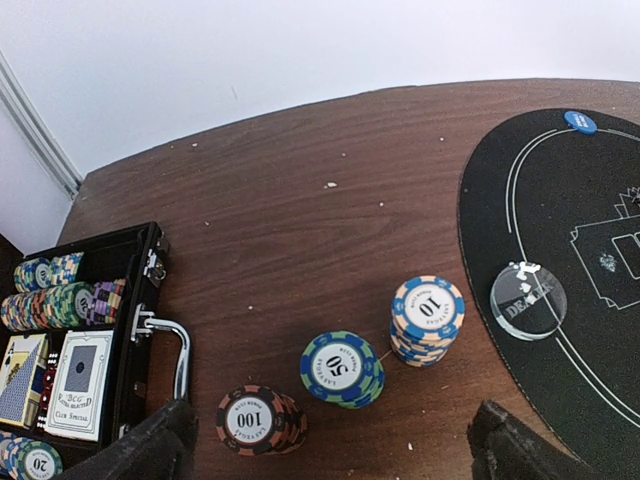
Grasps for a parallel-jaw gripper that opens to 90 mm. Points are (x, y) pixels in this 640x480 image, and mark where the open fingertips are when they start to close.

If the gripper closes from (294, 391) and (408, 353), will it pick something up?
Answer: No

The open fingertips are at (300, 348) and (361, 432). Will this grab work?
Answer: Yes

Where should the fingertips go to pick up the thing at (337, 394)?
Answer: [[300, 402], [376, 345]]

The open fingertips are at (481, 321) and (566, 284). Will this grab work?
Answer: Yes

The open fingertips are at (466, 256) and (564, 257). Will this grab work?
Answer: No

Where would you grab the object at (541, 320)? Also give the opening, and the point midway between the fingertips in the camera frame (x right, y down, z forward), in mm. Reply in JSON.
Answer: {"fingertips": [[477, 314], [568, 286]], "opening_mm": 85, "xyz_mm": [147, 37, 219]}

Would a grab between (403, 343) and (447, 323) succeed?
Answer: No

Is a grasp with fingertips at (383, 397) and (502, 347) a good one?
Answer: No

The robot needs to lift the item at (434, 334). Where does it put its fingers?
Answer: [[376, 316], [469, 340]]

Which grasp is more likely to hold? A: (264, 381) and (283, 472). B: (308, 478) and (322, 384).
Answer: A

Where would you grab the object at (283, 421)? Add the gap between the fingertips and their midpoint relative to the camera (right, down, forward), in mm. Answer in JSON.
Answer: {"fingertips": [[250, 472], [289, 379]], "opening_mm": 65, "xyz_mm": [-36, 108, 186]}

